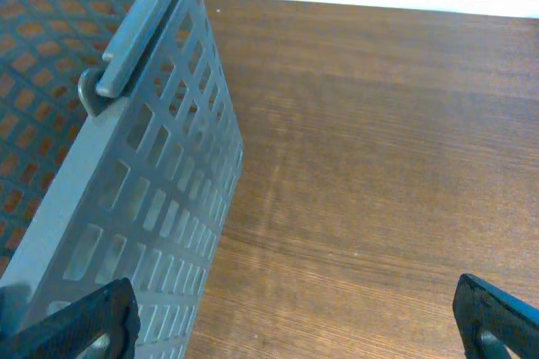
Say how far the tool tip is from the grey plastic basket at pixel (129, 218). Answer in mm. 133
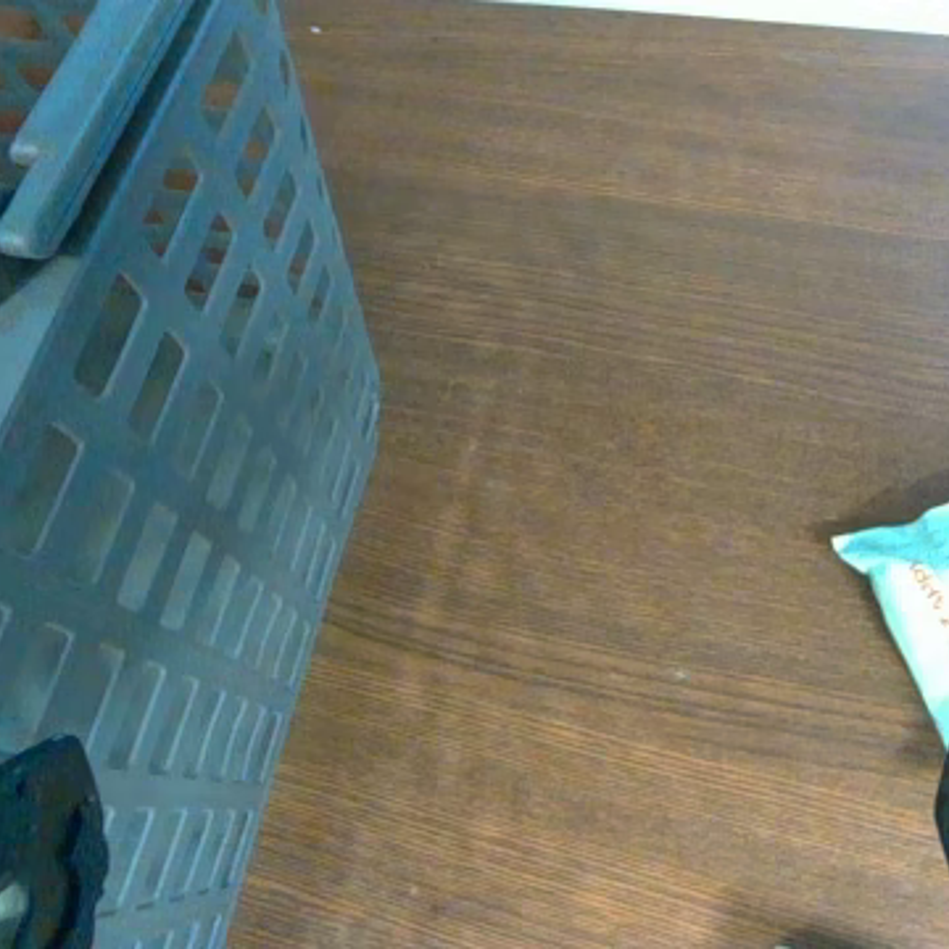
Say how far the tool tip is from the grey plastic basket at pixel (85, 568). Answer in mm. 136
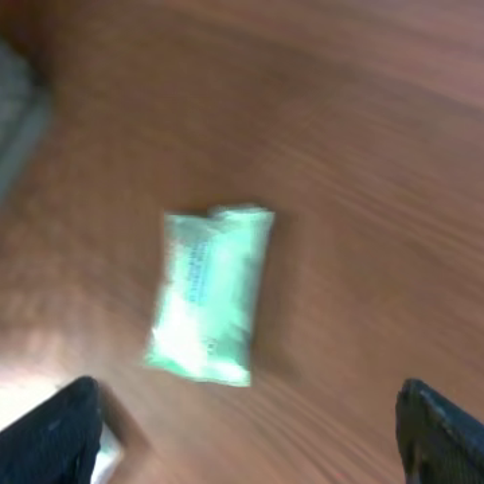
Say how far the tool tip is from the green packet. Answer in mm. 228
